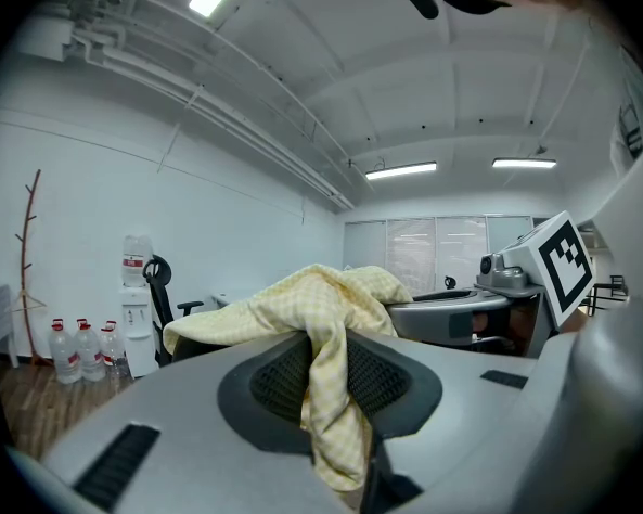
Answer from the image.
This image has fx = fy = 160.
Give the depth of pixel (355, 135) relative to the camera. About 2.62 metres.
How far off is pixel (436, 278) from pixel (355, 135)? It comes to 3.22 metres.
Pick the nearer of pixel (226, 202) and pixel (436, 278). Pretty sure it's pixel (226, 202).
